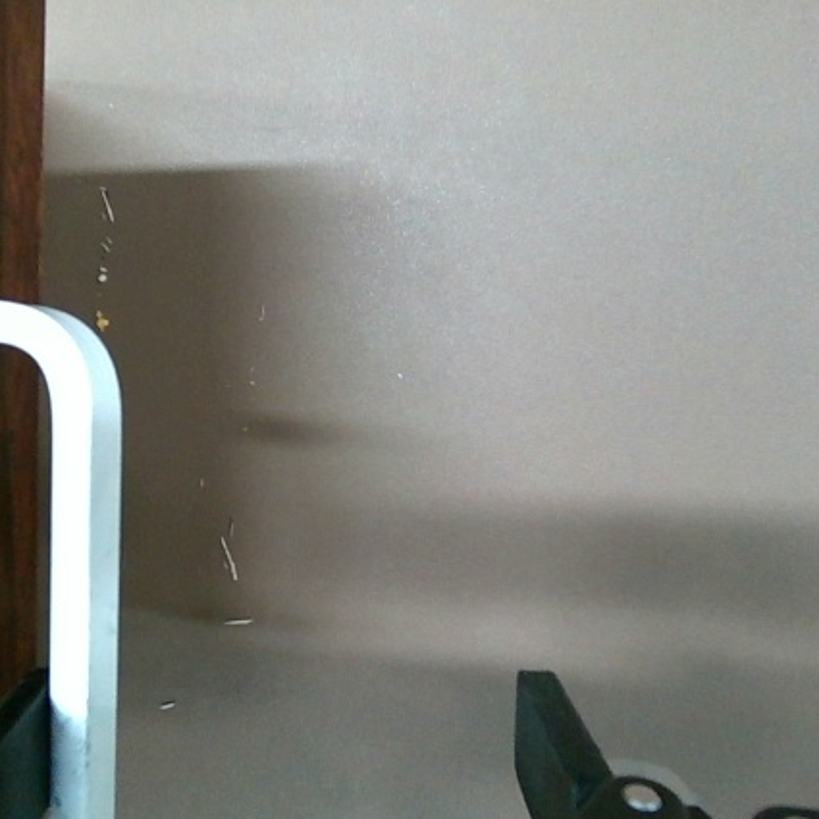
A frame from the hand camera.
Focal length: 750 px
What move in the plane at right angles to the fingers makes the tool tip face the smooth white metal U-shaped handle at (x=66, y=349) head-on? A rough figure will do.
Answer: left by 0.04 m / up by 0.07 m
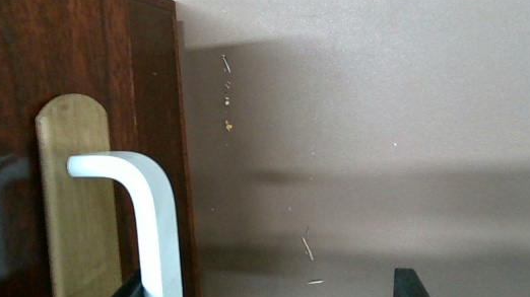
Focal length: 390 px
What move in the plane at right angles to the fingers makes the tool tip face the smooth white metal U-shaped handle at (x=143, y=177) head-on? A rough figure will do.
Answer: left by 0.04 m / up by 0.05 m
